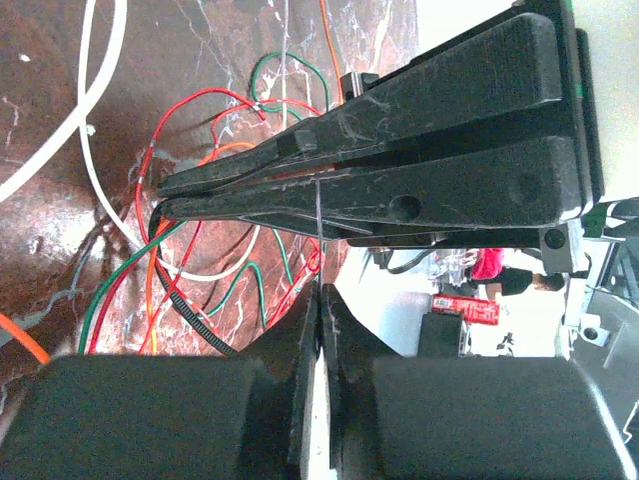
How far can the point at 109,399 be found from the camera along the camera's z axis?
32mm

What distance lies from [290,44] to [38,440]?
0.249 m

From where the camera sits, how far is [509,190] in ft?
0.334

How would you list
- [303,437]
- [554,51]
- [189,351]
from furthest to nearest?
[189,351], [554,51], [303,437]

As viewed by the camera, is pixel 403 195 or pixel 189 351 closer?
pixel 403 195

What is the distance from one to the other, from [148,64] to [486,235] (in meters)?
0.139

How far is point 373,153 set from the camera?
0.383 feet

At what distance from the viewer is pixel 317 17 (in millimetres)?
269

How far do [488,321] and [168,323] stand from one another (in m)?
0.763

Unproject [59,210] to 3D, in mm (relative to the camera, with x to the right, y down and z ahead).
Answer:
(-80, -10, 119)

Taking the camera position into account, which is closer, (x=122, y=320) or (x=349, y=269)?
(x=122, y=320)

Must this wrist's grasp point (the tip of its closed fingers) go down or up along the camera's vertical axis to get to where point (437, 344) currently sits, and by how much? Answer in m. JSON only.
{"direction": "down", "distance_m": 0.178}

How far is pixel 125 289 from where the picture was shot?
143 mm

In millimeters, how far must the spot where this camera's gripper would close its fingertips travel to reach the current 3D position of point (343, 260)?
205

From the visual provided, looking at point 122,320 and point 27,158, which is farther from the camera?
point 122,320

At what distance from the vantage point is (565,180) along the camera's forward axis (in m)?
0.096

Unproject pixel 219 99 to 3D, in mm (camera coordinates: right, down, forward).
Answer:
(-48, -67, 183)

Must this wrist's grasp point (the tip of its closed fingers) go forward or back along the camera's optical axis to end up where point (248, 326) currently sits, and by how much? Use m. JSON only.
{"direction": "forward", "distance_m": 0.070}

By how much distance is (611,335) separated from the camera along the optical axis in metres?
0.729

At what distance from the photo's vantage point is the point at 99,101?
128 mm

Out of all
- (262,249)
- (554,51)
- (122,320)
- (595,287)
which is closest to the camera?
(554,51)

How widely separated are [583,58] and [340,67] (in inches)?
9.27

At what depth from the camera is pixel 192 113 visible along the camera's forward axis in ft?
0.551

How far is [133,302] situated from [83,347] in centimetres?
2.4

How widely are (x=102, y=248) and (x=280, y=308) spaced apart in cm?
13.1

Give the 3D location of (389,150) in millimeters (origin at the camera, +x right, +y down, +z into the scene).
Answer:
(21, -28, 119)

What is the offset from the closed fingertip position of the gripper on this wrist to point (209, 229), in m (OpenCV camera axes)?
(-0.046, -0.024, 0.034)
